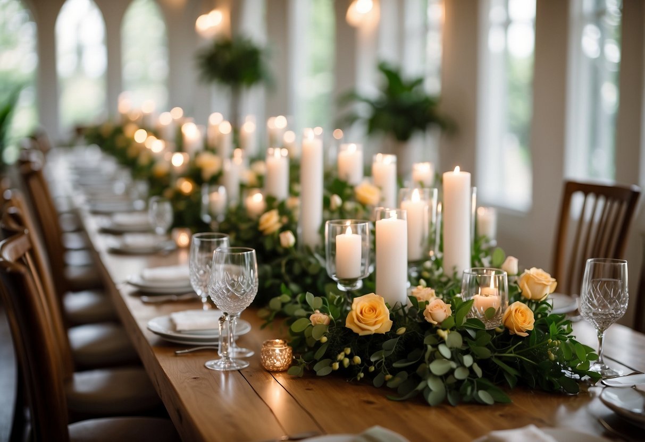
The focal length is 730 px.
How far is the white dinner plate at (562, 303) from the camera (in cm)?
200.4
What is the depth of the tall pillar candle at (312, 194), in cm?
206.4
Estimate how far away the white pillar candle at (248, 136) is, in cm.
400.4
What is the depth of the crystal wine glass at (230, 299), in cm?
145.6
